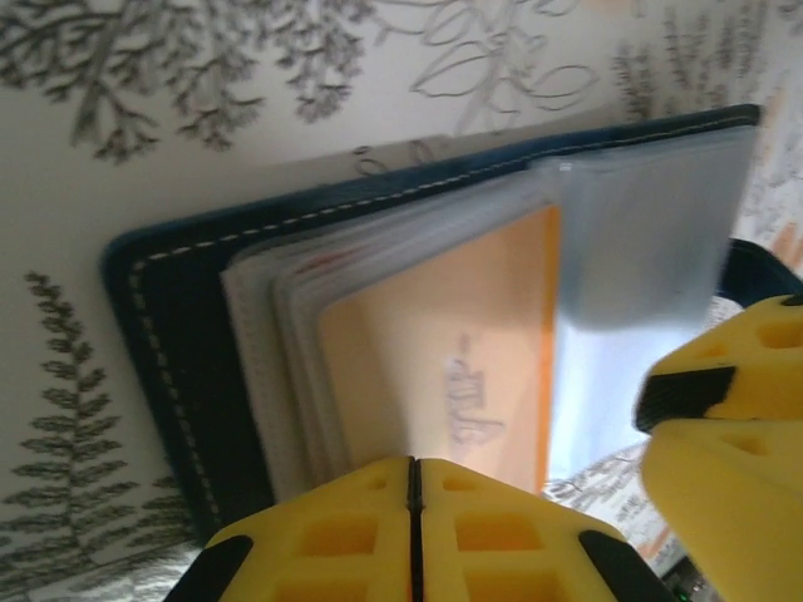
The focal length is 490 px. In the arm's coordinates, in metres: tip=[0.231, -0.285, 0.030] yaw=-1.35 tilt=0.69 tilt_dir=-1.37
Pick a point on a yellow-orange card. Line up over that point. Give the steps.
Yellow-orange card: pixel (439, 350)
Going straight down, the gripper lands at: (397, 464)
Offset right in the picture: about 0.011 m
Offset up in the picture: about 0.022 m
Picture right, in the arm's axes = (cos(yaw), sin(yaw)) = (cos(-1.35), sin(-1.35)) = (0.219, -0.976)
Picture up, in the arm's axes = (-sin(yaw), cos(yaw)) = (0.976, 0.219)
Move = offset right * picture right + offset up * picture up = 0.011 * (0.219, -0.976) + 0.022 * (0.976, 0.219) = (0.024, -0.006) m
New position = tip + move = (0.231, -0.285) + (0.024, -0.006) = (0.255, -0.291) m
Distance to move = sqrt(0.024^2 + (-0.006)^2) = 0.025 m
Lined up already (within 0.02 m)? 0.025 >= 0.02, so no
